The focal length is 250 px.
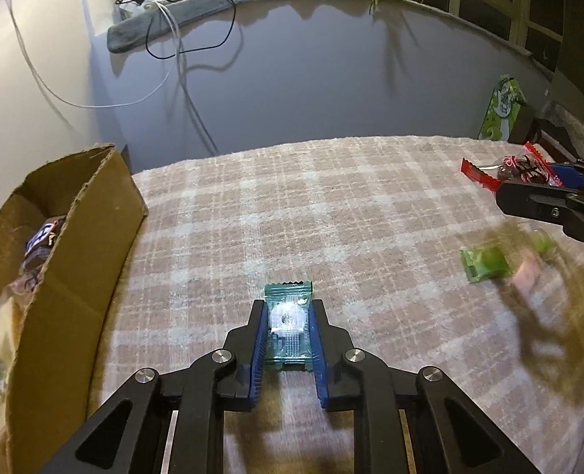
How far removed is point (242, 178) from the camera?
200 mm

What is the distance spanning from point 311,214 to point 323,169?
0.053 metres

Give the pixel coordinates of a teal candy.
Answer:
(288, 323)

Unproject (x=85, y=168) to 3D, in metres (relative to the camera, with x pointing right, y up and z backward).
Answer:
(-0.167, 0.057, -0.150)

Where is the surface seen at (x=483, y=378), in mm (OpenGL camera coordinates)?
(108, -78, -95)

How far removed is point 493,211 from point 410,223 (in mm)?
97

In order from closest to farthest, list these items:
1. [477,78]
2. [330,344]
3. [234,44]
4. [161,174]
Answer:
[330,344]
[161,174]
[234,44]
[477,78]

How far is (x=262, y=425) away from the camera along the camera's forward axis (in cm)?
9.3

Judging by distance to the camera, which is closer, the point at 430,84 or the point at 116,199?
the point at 116,199

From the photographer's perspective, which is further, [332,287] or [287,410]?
[332,287]

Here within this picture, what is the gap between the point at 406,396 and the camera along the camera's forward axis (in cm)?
6.1

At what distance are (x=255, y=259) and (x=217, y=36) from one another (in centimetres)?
52.8

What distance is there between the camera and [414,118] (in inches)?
25.09

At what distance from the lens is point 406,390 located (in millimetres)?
62

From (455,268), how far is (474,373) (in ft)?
0.228

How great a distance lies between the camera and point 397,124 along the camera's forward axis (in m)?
0.649

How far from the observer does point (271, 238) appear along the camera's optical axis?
0.160 meters

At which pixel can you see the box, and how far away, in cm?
(86, 224), 10.8 cm

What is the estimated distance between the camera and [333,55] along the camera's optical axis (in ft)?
1.576
